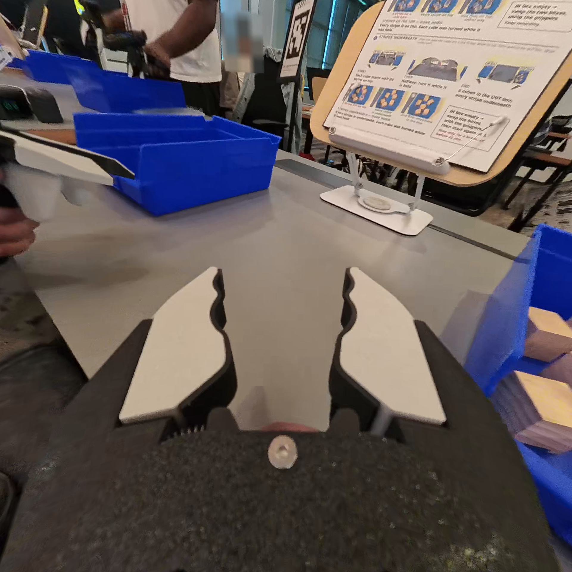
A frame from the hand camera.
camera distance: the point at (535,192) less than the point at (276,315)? No
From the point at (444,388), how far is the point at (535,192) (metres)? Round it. 2.59
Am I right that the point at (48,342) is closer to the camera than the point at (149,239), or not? No
